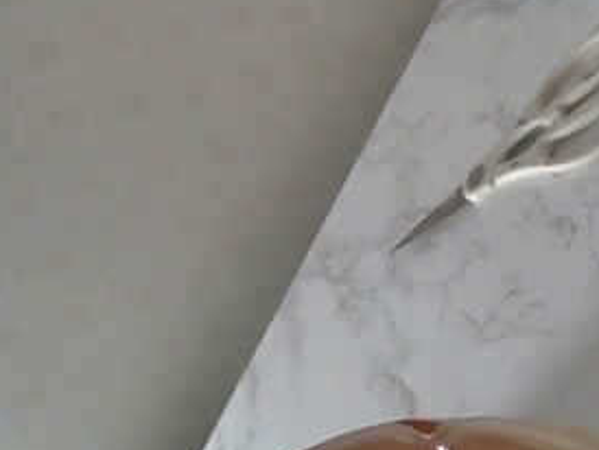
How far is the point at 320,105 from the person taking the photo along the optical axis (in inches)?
28.86

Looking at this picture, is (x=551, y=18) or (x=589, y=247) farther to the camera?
(x=551, y=18)

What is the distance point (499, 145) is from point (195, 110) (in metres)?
0.293

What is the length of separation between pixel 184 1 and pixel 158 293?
0.752 feet

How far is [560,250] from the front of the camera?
0.405 meters

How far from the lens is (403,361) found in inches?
18.93

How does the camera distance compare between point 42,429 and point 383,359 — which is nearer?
point 383,359

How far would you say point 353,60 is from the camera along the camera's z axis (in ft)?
2.420

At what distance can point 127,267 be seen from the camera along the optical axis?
0.697 m

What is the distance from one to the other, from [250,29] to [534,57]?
0.272 m

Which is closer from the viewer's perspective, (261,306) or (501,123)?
(501,123)

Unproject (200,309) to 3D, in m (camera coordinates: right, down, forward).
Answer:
(-0.079, 0.069, 0.720)

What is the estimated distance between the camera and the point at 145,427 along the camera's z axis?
718 mm

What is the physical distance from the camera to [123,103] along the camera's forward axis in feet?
2.232

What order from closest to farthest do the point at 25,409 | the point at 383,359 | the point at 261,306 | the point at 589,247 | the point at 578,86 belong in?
the point at 589,247 < the point at 578,86 < the point at 383,359 < the point at 25,409 < the point at 261,306

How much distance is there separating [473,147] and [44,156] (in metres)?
0.324

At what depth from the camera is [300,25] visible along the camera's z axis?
2.360 feet

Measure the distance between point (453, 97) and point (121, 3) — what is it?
26.4 cm

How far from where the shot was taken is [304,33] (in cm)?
72.1

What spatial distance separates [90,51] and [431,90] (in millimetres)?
253

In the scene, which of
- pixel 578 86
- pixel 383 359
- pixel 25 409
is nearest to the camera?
pixel 578 86

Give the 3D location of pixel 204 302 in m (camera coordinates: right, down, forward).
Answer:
(-0.075, 0.064, 0.721)

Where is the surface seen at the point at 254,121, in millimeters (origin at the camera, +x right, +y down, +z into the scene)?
(-34, -84, 716)
